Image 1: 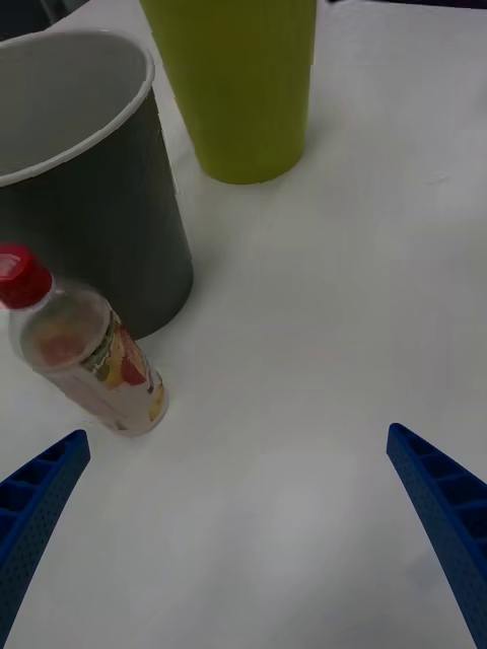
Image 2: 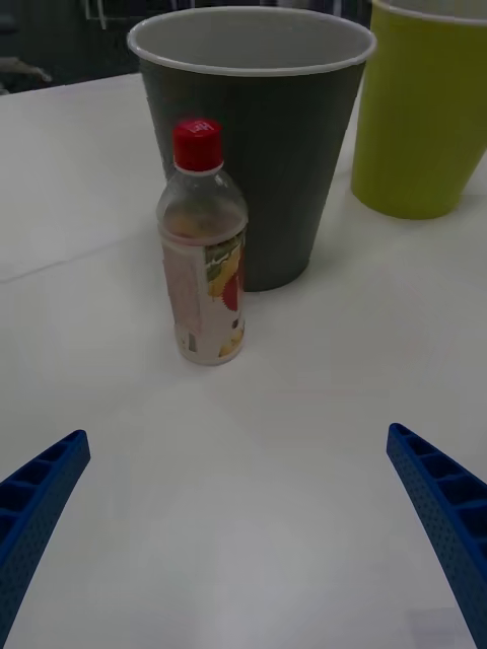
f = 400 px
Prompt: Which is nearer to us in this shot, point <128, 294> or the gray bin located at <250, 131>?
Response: The gray bin located at <250, 131>

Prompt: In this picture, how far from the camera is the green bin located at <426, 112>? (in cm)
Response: Approx. 44.4 centimeters

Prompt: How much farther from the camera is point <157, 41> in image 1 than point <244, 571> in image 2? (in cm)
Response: 14.6 centimeters

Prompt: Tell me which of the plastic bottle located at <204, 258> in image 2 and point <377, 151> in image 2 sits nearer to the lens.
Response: The plastic bottle located at <204, 258> in image 2

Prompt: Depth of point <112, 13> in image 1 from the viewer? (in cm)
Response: Approx. 90.6 centimeters

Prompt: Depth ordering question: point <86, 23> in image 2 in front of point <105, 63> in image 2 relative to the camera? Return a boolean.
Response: False

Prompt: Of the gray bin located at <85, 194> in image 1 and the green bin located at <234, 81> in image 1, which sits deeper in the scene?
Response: The green bin

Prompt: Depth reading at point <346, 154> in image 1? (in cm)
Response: Approx. 54.2 centimeters

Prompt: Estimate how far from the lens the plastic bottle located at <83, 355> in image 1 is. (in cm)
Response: Approx. 26.3 centimeters

